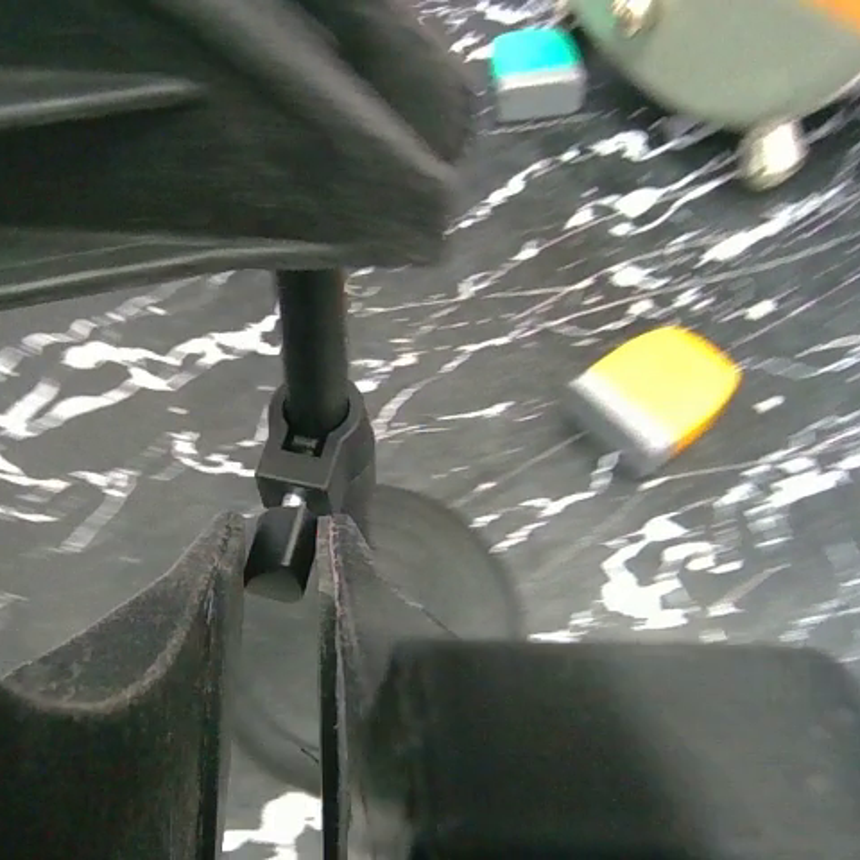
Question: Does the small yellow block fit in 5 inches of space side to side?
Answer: yes

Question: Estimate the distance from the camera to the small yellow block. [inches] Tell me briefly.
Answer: It's 11.4 inches away.

